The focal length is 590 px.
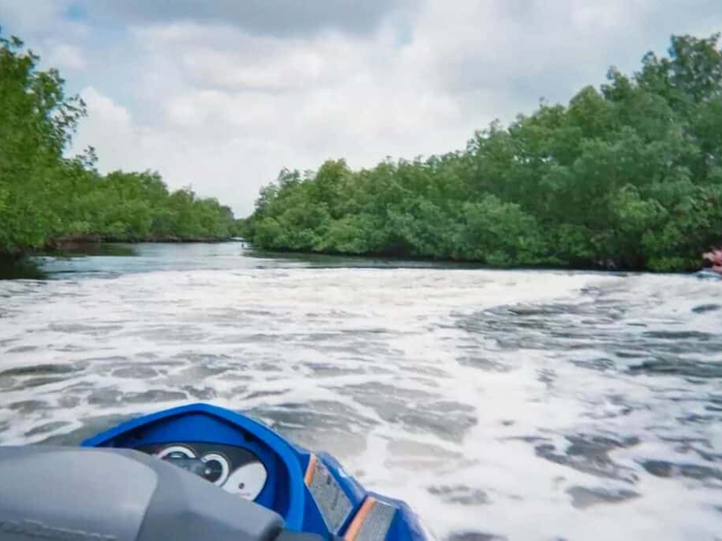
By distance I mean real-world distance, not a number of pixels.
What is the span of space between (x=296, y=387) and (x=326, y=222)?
3434cm

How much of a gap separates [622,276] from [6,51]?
15842 mm

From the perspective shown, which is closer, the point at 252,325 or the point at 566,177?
the point at 252,325

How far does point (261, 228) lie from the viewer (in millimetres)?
44348

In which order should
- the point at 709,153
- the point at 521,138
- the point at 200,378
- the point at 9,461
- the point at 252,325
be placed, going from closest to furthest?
the point at 9,461 < the point at 200,378 < the point at 252,325 < the point at 709,153 < the point at 521,138

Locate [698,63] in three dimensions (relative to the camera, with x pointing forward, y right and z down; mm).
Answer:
(21409, 12301, -7537)

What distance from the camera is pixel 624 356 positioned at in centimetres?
517

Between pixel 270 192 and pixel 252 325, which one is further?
pixel 270 192

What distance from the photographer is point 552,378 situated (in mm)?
4390

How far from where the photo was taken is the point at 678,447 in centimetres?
294

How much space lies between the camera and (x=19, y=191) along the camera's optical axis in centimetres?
1414

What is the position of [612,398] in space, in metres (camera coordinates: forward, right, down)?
(3.83, 1.63, 0.83)

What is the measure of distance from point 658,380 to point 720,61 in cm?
2139

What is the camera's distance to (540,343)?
18.9 ft

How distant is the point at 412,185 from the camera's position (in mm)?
33288

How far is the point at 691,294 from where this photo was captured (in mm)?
9648

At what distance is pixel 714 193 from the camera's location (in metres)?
17.5

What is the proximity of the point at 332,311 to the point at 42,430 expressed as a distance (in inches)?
194

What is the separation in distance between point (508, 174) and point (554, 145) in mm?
2651

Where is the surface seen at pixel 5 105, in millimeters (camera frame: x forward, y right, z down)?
(12723, -7609, -3533)

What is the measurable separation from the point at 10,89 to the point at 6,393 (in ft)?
40.8

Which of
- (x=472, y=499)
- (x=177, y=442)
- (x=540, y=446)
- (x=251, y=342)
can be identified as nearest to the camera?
(x=177, y=442)

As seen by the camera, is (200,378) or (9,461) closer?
(9,461)
